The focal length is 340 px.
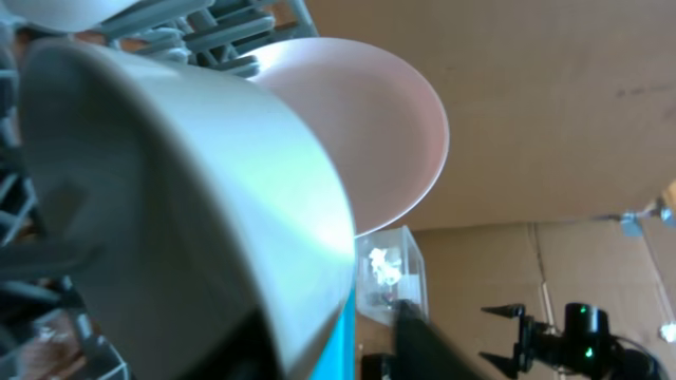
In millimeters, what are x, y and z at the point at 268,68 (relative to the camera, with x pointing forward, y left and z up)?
(266, 54, 96)

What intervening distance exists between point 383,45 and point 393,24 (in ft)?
0.14

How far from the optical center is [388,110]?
25.3 centimetres

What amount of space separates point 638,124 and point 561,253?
1.929ft

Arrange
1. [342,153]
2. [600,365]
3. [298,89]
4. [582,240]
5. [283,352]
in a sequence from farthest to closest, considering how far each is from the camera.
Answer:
1. [582,240]
2. [600,365]
3. [298,89]
4. [342,153]
5. [283,352]

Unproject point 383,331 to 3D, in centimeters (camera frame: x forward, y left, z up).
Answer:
(84.6, -11.1, -34.9)

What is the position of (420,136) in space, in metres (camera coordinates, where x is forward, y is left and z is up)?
(0.233, -0.056, 0.037)

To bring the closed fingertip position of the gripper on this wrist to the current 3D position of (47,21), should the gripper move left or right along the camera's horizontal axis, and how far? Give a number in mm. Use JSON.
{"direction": "left", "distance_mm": 133}

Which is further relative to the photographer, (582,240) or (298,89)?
(582,240)

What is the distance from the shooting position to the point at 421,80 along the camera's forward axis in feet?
0.84

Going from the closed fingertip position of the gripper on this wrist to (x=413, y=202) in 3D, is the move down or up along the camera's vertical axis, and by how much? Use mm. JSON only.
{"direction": "up", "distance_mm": 27}

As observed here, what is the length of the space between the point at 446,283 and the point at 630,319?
53.3 cm

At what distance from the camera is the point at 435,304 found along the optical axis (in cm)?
121.4

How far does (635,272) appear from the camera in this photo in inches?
41.56

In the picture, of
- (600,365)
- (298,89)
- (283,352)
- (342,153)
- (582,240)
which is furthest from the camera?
(582,240)

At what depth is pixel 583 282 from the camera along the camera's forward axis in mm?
1090

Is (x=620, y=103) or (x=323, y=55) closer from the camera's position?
(x=323, y=55)

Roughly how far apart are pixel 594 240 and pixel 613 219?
97 millimetres

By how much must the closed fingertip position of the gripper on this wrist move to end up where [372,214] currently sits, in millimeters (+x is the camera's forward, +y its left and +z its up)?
(107, -21, 20)

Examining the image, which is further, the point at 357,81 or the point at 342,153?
the point at 357,81

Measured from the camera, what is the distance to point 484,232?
49.41 inches

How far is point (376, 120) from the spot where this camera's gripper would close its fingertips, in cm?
18.0

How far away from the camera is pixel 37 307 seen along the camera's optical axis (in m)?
0.16

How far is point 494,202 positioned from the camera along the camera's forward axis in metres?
1.06

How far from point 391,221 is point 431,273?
1150 mm

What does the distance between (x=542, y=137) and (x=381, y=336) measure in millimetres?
588

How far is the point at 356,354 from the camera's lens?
641 millimetres
